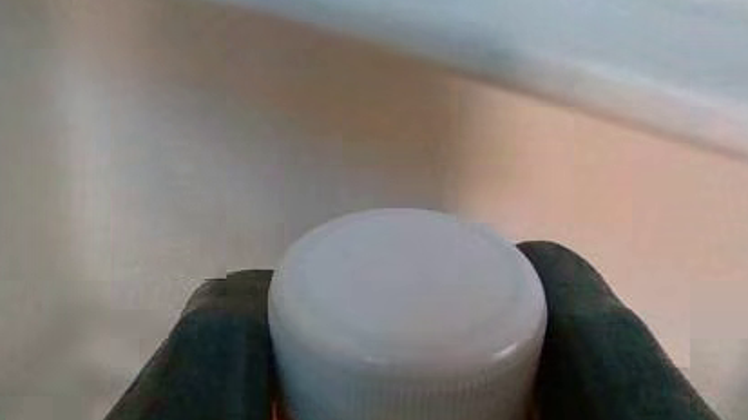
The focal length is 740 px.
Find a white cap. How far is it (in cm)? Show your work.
Position in the image: (408, 314)
Endpoints: (276, 355), (537, 355)
Apparent size = 537 − 276 = 261 px
Real size ≈ 2.5 cm
Distance = focal length × real size / apparent size = 740 × 2.5 / 261 = 7.1 cm
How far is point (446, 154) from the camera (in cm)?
19.5
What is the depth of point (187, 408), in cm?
6.4
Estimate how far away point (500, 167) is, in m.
0.187
